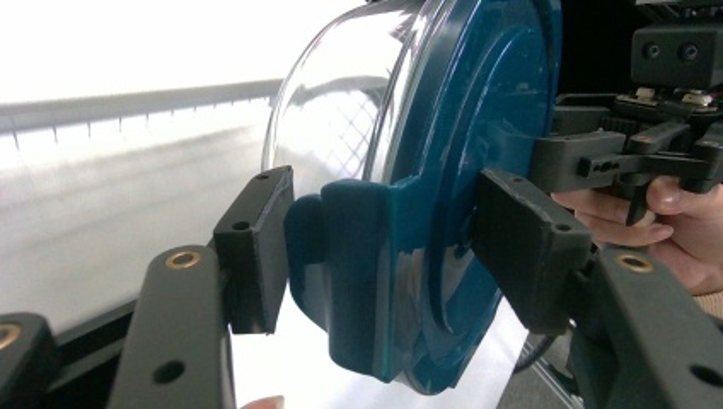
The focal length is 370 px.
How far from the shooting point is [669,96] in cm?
20.3

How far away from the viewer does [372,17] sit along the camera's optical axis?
0.137m

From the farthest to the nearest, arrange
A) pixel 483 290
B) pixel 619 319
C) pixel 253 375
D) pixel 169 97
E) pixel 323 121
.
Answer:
pixel 169 97 > pixel 253 375 > pixel 483 290 > pixel 323 121 > pixel 619 319

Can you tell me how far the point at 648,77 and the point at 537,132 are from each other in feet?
0.337

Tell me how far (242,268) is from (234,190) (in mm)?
325

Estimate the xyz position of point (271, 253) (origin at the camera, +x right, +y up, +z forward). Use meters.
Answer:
(-0.021, -0.011, 0.086)

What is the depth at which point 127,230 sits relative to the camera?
0.304m

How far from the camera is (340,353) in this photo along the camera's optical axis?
0.097 metres

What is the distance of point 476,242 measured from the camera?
0.373 feet

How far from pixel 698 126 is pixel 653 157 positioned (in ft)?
0.177

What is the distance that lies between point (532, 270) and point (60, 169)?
1.211 feet

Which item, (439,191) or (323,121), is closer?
(439,191)

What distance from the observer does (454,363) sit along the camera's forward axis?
0.143 metres

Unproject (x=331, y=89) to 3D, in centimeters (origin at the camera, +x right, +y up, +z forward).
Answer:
(-1.1, 4.1, 13.3)

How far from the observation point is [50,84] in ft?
1.160

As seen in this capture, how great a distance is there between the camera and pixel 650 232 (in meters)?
0.223

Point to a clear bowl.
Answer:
(341,109)

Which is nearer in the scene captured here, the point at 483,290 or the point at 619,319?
the point at 619,319
